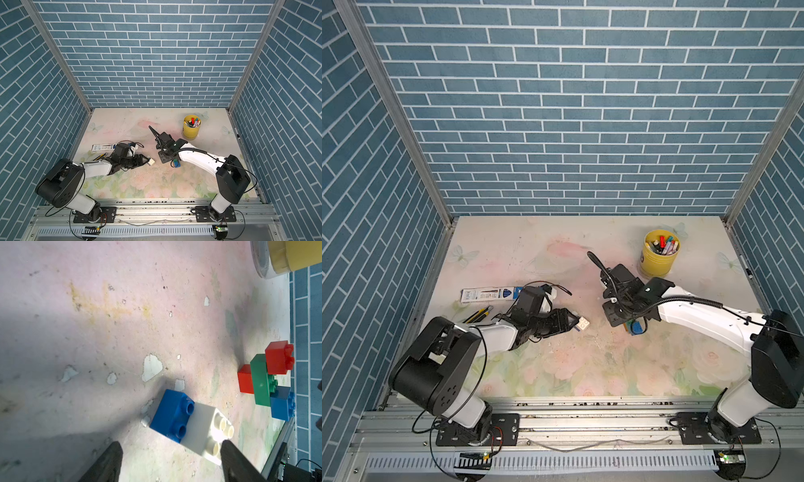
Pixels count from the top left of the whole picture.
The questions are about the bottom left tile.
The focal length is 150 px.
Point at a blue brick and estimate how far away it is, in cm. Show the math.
Pixel: (170, 413)
Edge pixels: (158, 407), (187, 421)
Span in the image = √((187 − 158)² + (421 − 407)²) = 32 px
Physical span ≈ 2.4 cm
Distance from the camera = focal length × physical span / span in the image = 150 × 2.4 / 32 = 11.2 cm
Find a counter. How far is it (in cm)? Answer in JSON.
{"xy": [77, 307], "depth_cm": 8.0}
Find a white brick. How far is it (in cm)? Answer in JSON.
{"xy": [205, 423], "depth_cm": 10.6}
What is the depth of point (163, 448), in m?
0.123
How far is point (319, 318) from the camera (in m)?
0.525
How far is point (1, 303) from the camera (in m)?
0.062
